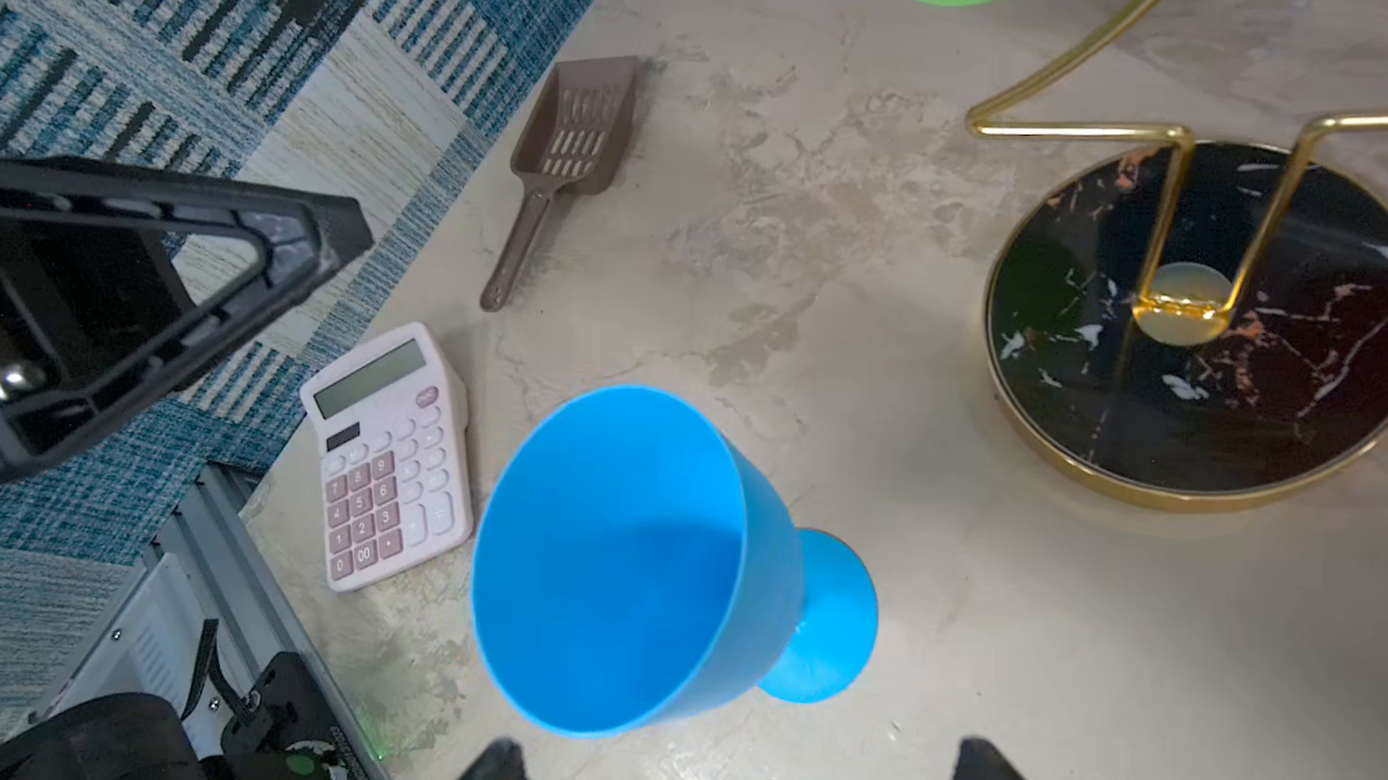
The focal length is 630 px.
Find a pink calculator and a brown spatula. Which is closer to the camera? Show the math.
Pink calculator: at (385, 400), depth: about 43.1 cm
Brown spatula: at (577, 128), depth: about 48.3 cm
Compare the depths: 43.1 < 48.3
Closer to the camera: pink calculator
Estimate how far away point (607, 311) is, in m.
0.415
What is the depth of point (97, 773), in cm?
26.6
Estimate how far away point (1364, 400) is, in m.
0.226
